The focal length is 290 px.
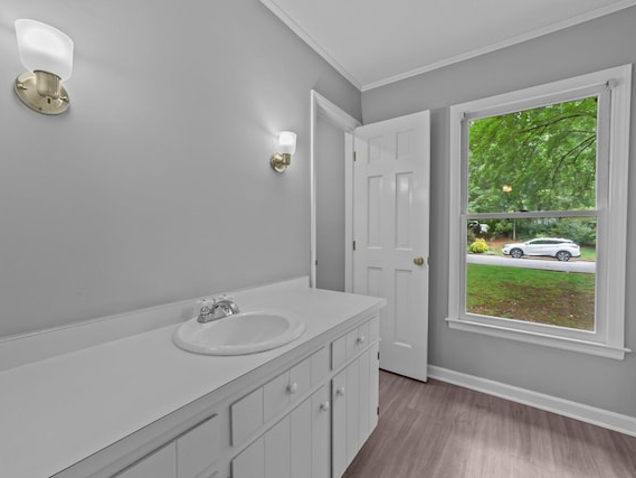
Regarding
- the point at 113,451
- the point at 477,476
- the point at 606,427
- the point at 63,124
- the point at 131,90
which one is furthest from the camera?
the point at 606,427

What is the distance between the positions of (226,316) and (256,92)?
1.19m

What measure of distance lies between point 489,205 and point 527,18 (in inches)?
47.0

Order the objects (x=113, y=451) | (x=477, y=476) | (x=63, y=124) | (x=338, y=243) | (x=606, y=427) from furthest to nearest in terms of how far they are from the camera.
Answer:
(x=338, y=243)
(x=606, y=427)
(x=477, y=476)
(x=63, y=124)
(x=113, y=451)

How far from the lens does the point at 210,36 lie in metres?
1.35

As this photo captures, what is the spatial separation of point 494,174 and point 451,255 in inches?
27.3

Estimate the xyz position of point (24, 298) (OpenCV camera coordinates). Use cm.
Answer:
(-86, 17, 84)

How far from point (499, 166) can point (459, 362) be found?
5.06 ft

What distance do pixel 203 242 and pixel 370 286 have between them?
1.61 meters

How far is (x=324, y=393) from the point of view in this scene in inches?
45.3

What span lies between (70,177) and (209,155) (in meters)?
0.55

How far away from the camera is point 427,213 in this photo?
2.22 m

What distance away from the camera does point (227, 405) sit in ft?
2.50

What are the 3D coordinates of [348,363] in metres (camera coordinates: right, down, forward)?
(0.14, 0.57, 1.31)

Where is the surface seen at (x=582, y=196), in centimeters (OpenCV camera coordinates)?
(173, -28, 187)

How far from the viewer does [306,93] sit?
77.0 inches

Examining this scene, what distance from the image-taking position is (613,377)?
1.78m

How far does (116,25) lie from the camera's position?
40.7 inches

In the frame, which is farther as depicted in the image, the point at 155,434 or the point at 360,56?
the point at 360,56

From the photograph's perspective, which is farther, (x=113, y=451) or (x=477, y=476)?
(x=477, y=476)

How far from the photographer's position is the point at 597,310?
6.03 feet

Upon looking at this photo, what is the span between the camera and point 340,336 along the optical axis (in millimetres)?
1236

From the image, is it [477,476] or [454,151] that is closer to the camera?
[477,476]
